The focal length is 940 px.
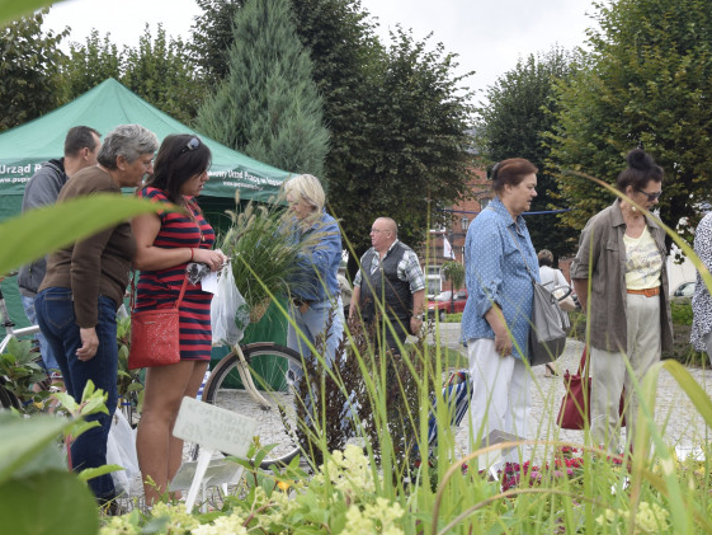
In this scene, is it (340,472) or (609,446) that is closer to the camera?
(340,472)

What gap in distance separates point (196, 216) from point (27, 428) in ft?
11.9

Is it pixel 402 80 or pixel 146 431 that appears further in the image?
pixel 402 80

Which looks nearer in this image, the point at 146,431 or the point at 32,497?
the point at 32,497

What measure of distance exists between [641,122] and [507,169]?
13.7 metres

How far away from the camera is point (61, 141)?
31.3 ft

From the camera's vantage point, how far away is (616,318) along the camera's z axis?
15.3 feet

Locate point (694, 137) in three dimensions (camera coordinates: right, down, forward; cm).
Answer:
(627, -240, 1679)

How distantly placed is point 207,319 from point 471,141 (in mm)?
20409

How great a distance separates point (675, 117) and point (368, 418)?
1562 centimetres

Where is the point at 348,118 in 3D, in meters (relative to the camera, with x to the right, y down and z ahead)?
(-0.16, -3.44, 21.86)

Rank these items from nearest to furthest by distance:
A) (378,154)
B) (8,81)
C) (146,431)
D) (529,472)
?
(529,472)
(146,431)
(8,81)
(378,154)

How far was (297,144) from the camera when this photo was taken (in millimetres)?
19134

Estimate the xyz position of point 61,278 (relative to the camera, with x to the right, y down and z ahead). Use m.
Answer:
(-1.12, 0.04, 3.79)

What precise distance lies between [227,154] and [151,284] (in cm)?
653

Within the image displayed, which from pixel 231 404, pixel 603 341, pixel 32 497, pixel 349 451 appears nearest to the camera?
pixel 32 497

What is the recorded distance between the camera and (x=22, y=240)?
0.42m

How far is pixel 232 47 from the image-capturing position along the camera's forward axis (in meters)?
21.5

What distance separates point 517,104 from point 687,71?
18.3m

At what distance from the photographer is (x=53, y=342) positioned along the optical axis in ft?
12.8

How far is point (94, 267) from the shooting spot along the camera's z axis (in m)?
3.61

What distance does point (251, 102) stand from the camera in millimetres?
20137

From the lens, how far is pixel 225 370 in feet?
20.6
